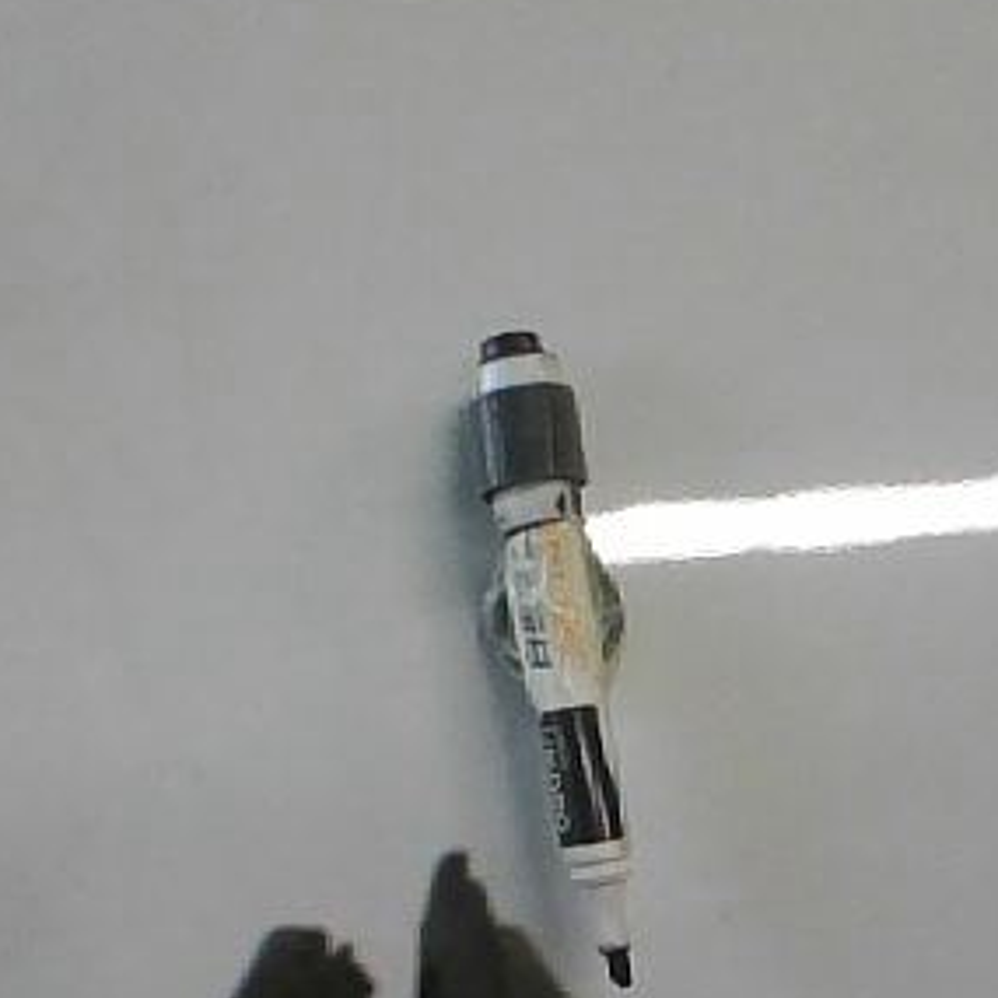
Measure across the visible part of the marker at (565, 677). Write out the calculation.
Real size: about 13.7 cm
Edges: (512, 332), (613, 983)
Apparent size = sqrt((613 - 512)^2 + (983 - 332)^2) = 659 px
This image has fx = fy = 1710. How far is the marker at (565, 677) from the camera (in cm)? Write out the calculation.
Depth = focal length * real size / apparent size = 1710 * 13.7 / 659 = 35.5 cm
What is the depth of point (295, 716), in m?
0.38
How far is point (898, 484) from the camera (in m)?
0.38
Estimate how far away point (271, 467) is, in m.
0.38
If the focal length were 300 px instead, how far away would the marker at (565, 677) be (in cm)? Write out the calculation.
Depth = focal length * real size / apparent size = 300 * 13.7 / 659 = 6.2 cm
